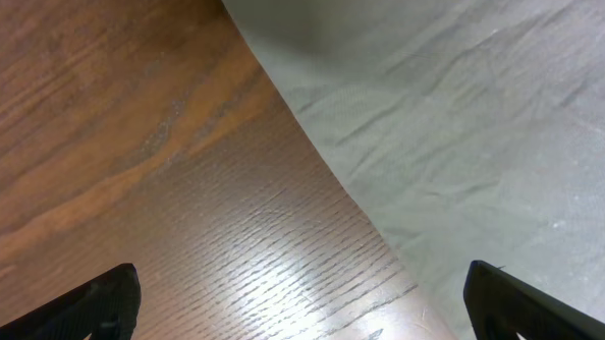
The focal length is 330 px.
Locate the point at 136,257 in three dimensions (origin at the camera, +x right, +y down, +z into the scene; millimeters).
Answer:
(-112, 59, 221)

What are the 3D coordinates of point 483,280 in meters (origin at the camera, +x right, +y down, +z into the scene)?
(0.048, 0.029, 0.088)

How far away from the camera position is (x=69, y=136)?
20.5 cm

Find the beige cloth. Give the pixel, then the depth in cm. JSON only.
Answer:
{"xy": [486, 119], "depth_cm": 19.7}

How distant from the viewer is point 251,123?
207mm

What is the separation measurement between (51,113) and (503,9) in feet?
0.882

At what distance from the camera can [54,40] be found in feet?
0.638

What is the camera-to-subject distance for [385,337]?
23.5 cm

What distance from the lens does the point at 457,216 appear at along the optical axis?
21.4 cm

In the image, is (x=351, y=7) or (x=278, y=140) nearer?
(x=351, y=7)

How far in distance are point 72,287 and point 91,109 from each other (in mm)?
124

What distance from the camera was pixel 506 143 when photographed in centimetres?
20.1

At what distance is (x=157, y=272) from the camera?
0.223m

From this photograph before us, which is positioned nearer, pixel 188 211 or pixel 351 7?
pixel 351 7

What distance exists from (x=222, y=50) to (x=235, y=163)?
0.228 feet

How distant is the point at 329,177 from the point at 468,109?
0.302 feet

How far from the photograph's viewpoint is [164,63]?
7.82 inches

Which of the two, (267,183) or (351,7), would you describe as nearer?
(351,7)
